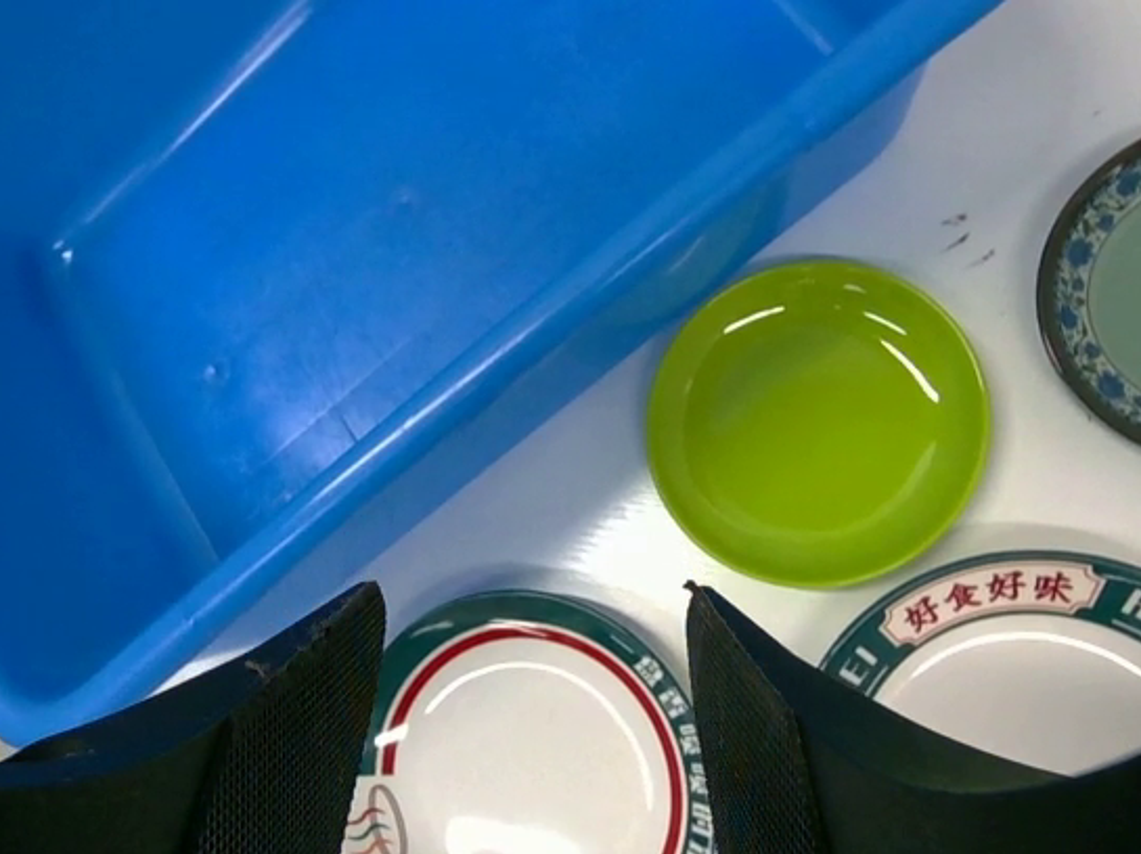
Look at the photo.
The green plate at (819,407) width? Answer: I'd estimate 15.1cm.
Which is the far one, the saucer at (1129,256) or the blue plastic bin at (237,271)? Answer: The blue plastic bin is more distant.
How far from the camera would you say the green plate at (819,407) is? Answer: It's 38.4cm away.
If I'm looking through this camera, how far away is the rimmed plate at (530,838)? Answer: It's about 40.7cm away.
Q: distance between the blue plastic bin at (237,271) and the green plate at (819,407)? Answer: Approximately 34.9cm.
